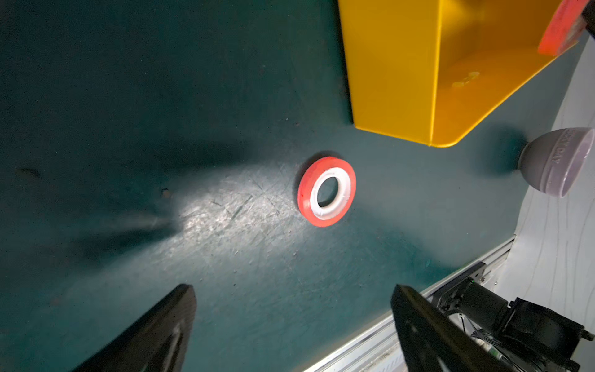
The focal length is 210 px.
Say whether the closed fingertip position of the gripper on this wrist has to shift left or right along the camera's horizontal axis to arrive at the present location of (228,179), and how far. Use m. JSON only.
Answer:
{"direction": "left", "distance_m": 0.039}

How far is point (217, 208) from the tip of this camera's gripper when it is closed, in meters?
0.063

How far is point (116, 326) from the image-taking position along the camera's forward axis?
112 mm

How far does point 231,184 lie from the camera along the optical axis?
0.401 ft

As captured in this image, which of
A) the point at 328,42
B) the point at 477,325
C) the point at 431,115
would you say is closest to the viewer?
the point at 431,115

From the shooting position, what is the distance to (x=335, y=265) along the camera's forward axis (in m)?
0.194

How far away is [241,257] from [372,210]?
12.5cm

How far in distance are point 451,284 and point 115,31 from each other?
0.514 metres

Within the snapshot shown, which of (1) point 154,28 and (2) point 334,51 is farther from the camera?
(2) point 334,51

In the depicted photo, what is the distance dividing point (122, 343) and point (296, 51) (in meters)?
0.139

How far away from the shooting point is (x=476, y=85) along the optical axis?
0.148 m

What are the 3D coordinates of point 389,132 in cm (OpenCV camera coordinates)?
(6.0, -2.8, 13.2)

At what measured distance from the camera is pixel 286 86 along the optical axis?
0.123 meters

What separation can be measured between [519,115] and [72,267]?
0.526m

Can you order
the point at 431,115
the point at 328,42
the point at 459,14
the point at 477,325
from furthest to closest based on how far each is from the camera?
the point at 477,325 → the point at 459,14 → the point at 328,42 → the point at 431,115

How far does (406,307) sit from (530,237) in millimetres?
721

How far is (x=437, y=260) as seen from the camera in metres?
0.320

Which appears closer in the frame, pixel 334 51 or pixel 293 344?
pixel 334 51

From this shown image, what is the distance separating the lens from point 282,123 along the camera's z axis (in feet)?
0.418

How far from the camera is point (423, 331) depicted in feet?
0.244

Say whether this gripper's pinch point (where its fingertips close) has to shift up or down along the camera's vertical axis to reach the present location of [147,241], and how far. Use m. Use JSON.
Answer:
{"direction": "up", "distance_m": 0.021}

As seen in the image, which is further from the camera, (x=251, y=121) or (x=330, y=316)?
(x=330, y=316)

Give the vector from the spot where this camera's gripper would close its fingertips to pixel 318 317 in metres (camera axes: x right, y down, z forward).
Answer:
(0.023, 0.075, 0.108)

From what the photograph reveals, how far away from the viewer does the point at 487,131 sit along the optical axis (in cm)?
28.0

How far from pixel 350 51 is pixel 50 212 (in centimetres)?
16.7

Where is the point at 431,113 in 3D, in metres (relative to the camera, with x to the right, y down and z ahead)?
(0.069, -0.032, 0.105)

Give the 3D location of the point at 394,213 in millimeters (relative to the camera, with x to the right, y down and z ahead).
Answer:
(106, 32, 220)
